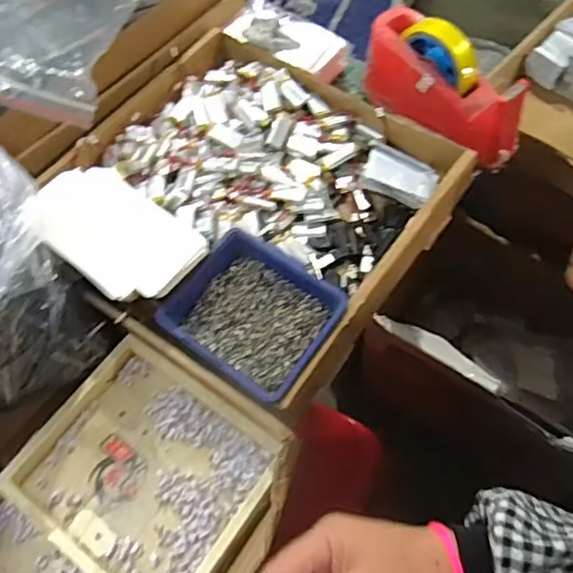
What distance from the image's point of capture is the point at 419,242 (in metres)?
0.63

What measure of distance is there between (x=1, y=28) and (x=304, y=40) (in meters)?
0.35

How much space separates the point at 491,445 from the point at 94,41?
1001mm

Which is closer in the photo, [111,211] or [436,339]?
[111,211]

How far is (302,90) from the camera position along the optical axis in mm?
699

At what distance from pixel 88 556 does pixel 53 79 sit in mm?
438

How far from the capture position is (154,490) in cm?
54.0

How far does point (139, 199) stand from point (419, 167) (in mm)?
301

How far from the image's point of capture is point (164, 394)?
0.58 meters

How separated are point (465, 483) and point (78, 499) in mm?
886

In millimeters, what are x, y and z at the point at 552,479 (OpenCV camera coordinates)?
(489, 347, 1130)

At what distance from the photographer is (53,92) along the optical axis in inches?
23.38

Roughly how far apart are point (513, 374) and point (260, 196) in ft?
2.53

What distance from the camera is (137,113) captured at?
697 millimetres

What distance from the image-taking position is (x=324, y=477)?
831mm

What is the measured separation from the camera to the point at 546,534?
32.5cm

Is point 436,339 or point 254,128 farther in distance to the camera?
point 436,339

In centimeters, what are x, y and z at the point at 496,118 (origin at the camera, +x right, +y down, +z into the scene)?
(22.3, -18.0, 61.5)

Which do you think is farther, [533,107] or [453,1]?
[453,1]

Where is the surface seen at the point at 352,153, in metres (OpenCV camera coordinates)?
(0.076, -0.156, 0.681)

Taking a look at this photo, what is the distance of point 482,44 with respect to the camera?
1322mm

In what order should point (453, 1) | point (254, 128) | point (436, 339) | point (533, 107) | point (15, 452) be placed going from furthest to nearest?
1. point (453, 1)
2. point (436, 339)
3. point (533, 107)
4. point (254, 128)
5. point (15, 452)

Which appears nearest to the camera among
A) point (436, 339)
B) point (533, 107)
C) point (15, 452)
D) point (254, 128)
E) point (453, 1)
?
point (15, 452)
